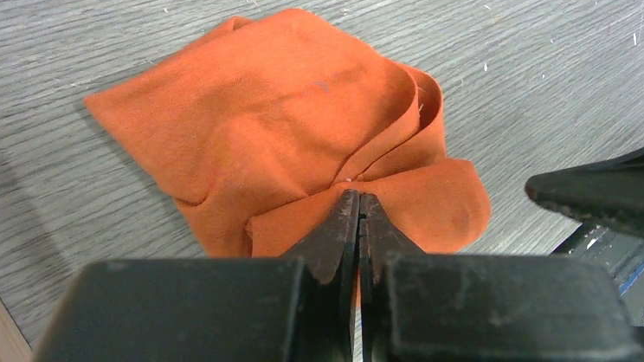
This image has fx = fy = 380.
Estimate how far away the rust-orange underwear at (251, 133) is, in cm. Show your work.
Physical size ≈ 13.0 cm
Edges: (112, 136), (444, 129)
Size in the image = √((444 − 112)² + (136 − 129)²) = 332 px
Distance = focal length × physical size ÷ size in the image = 380 × 13.0 ÷ 332 = 14.9 cm
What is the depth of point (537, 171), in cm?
23.0
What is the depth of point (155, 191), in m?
0.131
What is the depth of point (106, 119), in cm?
11.9
